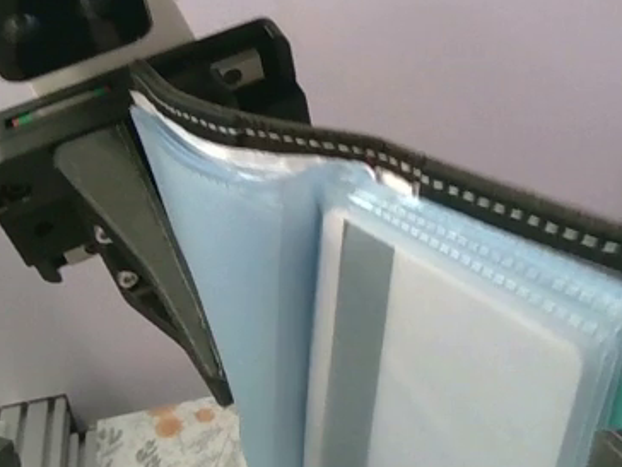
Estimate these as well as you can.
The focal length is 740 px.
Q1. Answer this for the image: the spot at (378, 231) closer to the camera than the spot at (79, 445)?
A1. yes

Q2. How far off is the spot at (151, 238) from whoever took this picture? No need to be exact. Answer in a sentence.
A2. The estimated depth of the spot at (151, 238) from the camera is 19 centimeters.

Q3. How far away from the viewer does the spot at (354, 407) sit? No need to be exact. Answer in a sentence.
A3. The camera is separated from the spot at (354, 407) by 14 centimeters.

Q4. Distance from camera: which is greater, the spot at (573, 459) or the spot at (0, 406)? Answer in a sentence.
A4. Looking at the spot at (573, 459) and the spot at (0, 406), the one further back is the spot at (0, 406).

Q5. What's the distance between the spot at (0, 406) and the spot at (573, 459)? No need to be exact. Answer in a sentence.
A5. The actual distance between the spot at (0, 406) and the spot at (573, 459) is close to 82 centimeters.

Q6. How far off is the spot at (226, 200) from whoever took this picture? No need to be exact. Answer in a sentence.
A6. The estimated depth of the spot at (226, 200) from the camera is 14 centimeters.

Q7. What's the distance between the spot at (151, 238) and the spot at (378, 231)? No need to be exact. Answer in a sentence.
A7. The straight-line distance between the spot at (151, 238) and the spot at (378, 231) is 8 centimeters.

